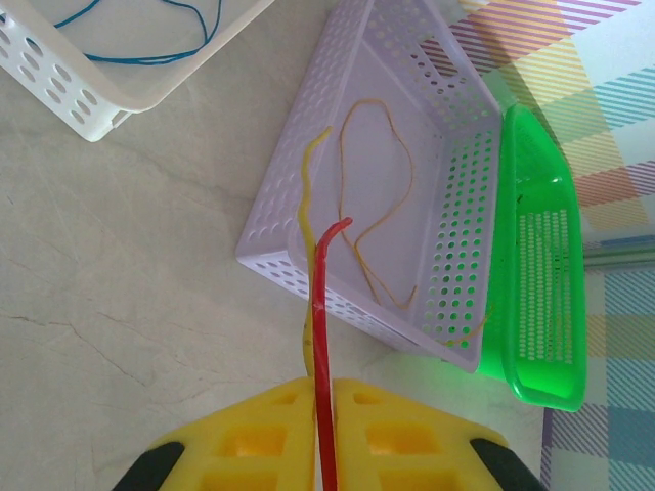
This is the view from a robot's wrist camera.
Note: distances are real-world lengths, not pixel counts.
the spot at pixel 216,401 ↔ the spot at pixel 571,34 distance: 56 centimeters
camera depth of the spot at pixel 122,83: 27 centimeters
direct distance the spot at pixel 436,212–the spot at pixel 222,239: 30 centimeters
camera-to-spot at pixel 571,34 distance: 47 centimeters
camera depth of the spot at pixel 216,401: 29 centimeters
